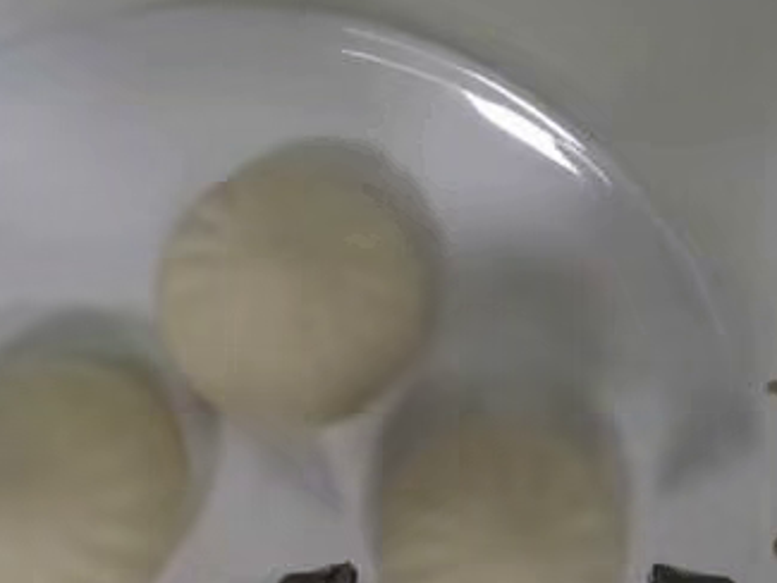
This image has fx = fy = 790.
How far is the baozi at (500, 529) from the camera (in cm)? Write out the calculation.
Physical size ≈ 8.3 cm
Edges: (378, 529), (627, 529)
Size in the image = 627 - 378 = 249 px
Distance from the camera = focal length · physical size / size in the image = 790 · 8.3 / 249 = 26.3 cm
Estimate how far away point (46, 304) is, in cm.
23.6
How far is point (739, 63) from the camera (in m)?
0.29
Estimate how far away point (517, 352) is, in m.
0.26
